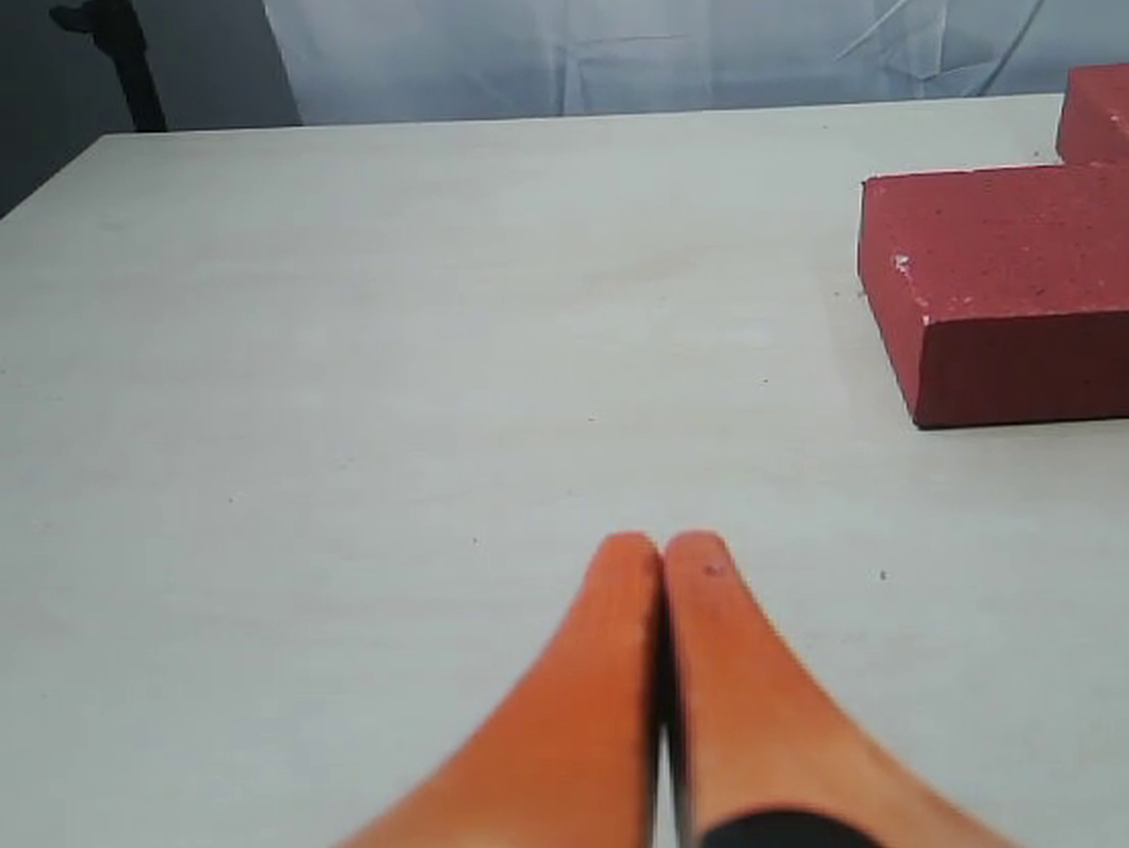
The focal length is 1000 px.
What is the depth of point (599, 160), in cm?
61.2
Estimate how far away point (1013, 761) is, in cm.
27.4
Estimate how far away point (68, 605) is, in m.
0.34
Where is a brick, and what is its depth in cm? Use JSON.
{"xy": [1103, 289], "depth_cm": 36.8}
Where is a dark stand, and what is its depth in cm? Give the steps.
Position in the image: (111, 11)
Endpoints: (72, 32), (133, 9)
Size in pixels = √((133 − 72)² + (32 − 9)²) = 65 px
Real size ≈ 4.4 cm
Depth = focal length × real size ÷ size in pixels = 1000 × 4.4 ÷ 65 = 67.7 cm
